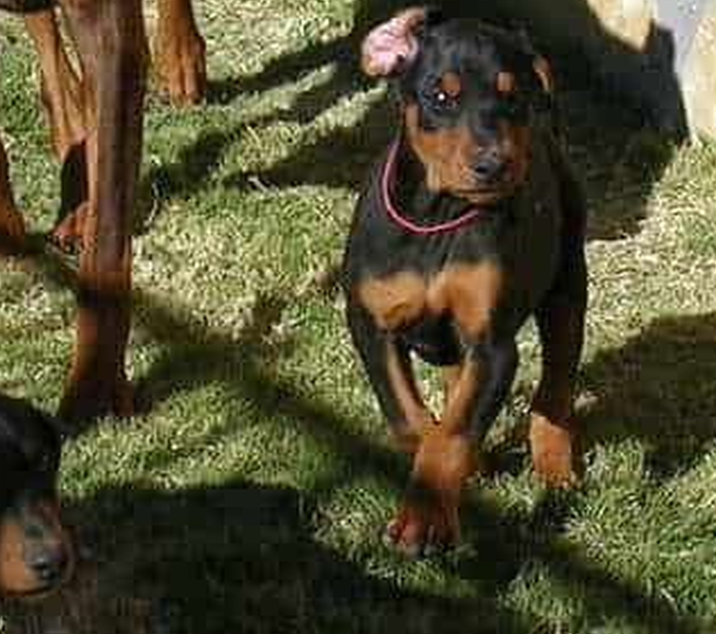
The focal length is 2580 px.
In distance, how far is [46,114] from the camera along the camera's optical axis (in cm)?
670

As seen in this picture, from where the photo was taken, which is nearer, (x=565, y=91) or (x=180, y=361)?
(x=180, y=361)

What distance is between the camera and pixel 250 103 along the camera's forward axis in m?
6.98

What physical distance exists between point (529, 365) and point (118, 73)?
1071 millimetres

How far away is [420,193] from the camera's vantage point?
463 cm

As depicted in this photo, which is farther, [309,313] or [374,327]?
[309,313]

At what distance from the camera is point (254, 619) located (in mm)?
4545

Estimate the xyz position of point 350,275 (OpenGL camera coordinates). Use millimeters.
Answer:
(-15, 77, -4710)

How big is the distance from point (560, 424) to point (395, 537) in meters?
0.51

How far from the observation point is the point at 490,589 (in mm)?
4630

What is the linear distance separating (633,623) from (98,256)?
1.43 metres

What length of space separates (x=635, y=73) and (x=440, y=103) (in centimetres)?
228

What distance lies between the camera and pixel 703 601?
4.59 metres

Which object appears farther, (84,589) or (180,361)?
(180,361)

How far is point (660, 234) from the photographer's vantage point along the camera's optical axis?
622 centimetres

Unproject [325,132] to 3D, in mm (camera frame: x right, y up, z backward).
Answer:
(-86, 485, -6762)

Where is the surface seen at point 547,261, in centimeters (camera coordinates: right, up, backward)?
(35, 10, -476)

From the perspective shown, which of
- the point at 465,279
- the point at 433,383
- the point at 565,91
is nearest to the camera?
the point at 465,279

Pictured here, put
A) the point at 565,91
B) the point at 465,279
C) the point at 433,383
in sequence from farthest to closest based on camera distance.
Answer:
the point at 565,91, the point at 433,383, the point at 465,279

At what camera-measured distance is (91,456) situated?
507 centimetres

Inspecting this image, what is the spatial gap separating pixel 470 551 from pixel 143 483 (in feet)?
2.22

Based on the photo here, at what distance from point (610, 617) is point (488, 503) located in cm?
44

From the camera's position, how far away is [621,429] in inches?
207
